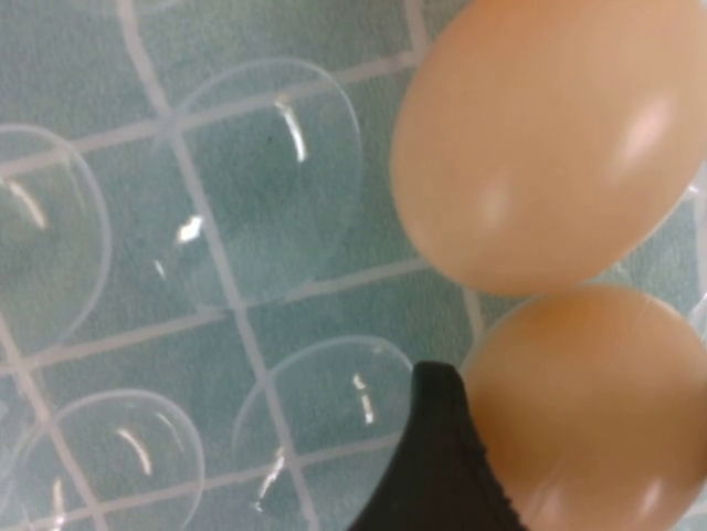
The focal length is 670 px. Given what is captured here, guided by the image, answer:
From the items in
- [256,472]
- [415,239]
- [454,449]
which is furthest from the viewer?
[256,472]

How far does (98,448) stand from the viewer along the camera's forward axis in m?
0.154

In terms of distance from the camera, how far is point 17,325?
143 millimetres

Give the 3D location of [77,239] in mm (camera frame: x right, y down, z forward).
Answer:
(-56, -7, 136)

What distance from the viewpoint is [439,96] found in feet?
0.317

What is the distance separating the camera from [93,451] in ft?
0.505

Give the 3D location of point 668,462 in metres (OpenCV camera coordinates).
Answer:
(0.048, 0.029, 0.104)

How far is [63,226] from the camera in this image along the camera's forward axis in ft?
0.443

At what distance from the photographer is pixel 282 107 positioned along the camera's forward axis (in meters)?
0.127

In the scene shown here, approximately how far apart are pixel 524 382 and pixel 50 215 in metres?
0.096

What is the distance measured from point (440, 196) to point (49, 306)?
89 millimetres

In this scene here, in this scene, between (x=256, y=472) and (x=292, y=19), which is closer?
(x=292, y=19)

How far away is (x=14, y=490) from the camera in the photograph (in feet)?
0.516

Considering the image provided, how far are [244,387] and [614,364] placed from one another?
0.078 metres

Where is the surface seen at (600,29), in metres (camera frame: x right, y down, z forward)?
(0.031, -0.031, 0.087)

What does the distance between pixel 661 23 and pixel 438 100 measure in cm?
3.0

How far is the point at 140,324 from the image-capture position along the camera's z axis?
0.143 meters

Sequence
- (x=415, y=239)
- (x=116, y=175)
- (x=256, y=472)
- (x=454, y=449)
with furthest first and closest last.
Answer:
(x=256, y=472)
(x=116, y=175)
(x=415, y=239)
(x=454, y=449)

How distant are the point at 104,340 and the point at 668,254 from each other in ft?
0.391

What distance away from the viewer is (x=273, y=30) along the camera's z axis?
122 millimetres

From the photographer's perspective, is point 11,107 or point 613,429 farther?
point 11,107

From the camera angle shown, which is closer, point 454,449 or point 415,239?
point 454,449

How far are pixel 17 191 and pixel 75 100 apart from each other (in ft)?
0.074
